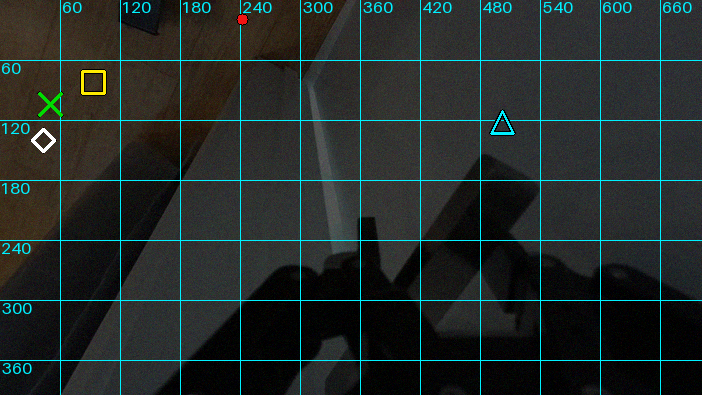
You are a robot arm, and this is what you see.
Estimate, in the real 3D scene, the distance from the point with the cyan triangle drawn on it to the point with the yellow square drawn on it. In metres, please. 1.090 meters.
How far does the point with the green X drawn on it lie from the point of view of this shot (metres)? 1.030 meters.
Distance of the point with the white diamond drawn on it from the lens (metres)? 1.072 meters.
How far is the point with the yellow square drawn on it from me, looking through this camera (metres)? 1.013 meters.
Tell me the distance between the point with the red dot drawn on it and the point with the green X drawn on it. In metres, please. 0.543 meters.
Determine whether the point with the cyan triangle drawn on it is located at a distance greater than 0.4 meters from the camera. No.
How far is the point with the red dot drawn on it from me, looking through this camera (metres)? 0.973 meters.
